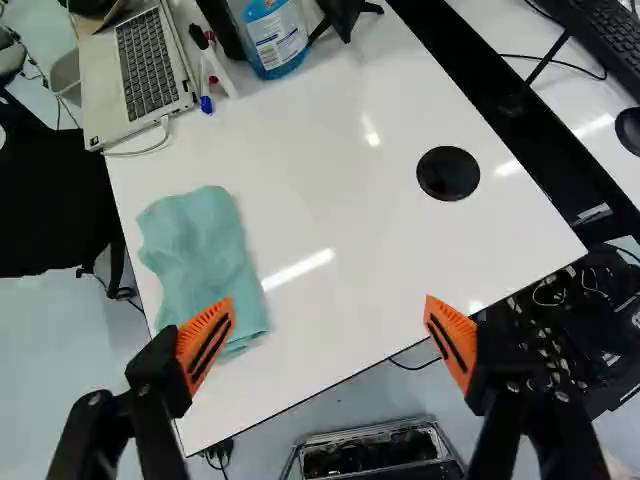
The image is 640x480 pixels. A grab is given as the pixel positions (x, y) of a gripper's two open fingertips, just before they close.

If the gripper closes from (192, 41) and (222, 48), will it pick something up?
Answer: Yes

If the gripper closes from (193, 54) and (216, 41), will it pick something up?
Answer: Yes

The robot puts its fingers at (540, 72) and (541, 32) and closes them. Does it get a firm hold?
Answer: No

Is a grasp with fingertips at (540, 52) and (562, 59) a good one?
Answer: Yes

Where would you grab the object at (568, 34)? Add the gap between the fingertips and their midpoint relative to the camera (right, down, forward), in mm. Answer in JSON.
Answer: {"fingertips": [[542, 46], [564, 59]], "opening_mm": 33, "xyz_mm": [299, -262, 303]}

